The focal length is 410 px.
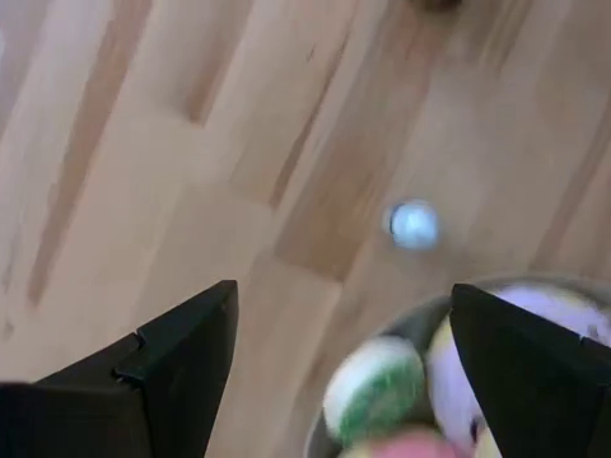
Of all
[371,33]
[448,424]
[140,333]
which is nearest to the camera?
[140,333]

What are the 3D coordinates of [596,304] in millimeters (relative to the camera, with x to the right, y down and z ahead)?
(123, 32, 170)

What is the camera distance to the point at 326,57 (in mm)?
191

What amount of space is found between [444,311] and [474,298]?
90 millimetres

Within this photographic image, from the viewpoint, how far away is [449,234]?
19.4cm

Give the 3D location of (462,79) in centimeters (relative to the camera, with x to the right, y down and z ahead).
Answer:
(7.3, -7.0, 19.0)

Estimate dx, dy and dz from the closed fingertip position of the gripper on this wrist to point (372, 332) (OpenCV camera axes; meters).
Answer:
(0.020, 0.030, 0.089)

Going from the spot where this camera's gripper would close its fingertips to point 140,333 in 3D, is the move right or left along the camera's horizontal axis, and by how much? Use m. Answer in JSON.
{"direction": "left", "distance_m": 0.042}

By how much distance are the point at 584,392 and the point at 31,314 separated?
0.228m

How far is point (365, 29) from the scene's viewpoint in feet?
0.623

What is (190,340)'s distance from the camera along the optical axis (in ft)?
0.240

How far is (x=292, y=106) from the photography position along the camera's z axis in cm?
19.3

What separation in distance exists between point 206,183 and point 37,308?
10.4cm

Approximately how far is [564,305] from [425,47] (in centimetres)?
12.8

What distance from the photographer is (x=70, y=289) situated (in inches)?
7.94

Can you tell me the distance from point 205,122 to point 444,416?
0.168 meters

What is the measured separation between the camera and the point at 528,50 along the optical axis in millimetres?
188

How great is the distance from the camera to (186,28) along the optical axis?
0.192m

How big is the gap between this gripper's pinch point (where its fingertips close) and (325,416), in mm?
94

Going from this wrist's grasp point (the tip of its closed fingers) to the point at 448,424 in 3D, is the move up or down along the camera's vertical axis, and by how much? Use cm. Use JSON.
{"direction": "down", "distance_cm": 6.1}

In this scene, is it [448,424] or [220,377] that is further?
[448,424]

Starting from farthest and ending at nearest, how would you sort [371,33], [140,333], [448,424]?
1. [371,33]
2. [448,424]
3. [140,333]

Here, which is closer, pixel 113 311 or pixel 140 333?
pixel 140 333

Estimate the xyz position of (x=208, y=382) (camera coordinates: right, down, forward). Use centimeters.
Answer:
(-2.0, 3.1, 8.3)

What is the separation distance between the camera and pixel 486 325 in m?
0.089

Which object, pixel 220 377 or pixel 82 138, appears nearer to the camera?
pixel 220 377

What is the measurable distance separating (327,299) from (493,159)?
102mm
